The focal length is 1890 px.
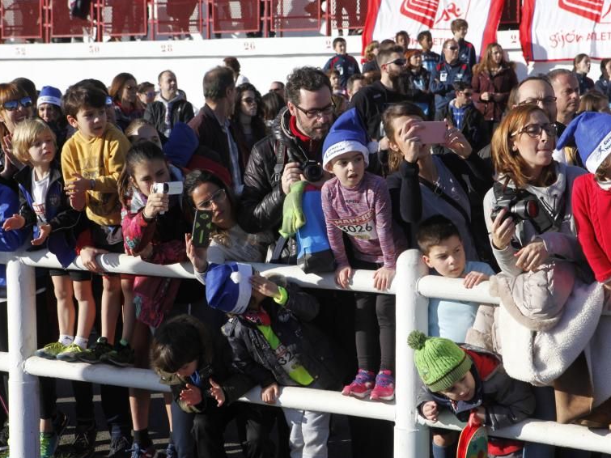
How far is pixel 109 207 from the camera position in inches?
408

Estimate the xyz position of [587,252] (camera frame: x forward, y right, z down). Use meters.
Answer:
(7.65, 1.14, 0.10)

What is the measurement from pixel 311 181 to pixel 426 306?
1194 mm

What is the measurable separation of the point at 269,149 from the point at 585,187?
2.57 meters

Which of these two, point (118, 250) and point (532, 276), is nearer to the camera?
point (532, 276)

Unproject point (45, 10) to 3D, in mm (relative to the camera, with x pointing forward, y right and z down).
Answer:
(42131, -5772, -4847)

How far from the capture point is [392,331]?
873cm

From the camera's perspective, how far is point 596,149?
770cm

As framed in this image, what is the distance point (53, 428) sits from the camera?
1110 cm

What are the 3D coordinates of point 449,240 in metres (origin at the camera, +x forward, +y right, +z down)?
(8.24, 0.63, 0.05)

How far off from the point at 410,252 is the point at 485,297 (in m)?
0.49

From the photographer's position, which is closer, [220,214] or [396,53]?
[220,214]

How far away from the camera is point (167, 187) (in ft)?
29.7

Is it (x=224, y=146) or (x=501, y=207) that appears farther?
(x=224, y=146)

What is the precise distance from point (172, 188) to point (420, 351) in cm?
194

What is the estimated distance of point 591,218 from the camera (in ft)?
25.3

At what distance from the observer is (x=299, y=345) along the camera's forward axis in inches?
350

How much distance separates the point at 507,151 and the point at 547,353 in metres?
1.30

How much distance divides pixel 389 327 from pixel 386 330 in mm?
27

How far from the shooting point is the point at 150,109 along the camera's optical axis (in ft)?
67.1

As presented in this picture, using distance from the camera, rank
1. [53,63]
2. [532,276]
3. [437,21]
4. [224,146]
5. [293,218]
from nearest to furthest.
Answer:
[532,276], [293,218], [224,146], [437,21], [53,63]

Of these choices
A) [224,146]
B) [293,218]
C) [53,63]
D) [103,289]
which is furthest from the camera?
[53,63]

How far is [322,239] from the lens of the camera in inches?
347
